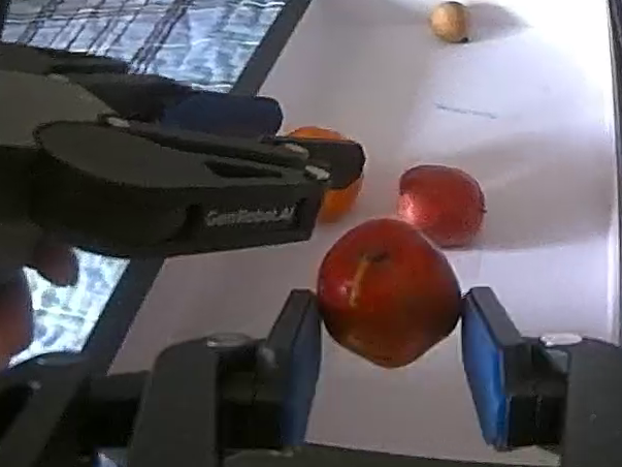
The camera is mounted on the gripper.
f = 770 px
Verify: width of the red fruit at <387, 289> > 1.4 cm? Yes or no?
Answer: yes
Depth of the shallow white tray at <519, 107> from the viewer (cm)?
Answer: 37.3
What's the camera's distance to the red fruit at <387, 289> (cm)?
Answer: 13.3
